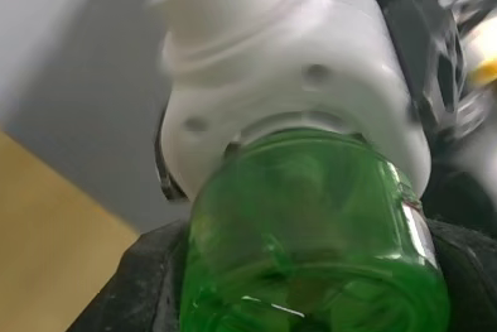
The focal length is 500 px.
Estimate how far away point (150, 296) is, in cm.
7.2
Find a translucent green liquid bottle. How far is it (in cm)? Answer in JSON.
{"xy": [315, 289], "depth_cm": 7.4}
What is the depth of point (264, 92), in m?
0.091
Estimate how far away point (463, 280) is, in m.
0.074
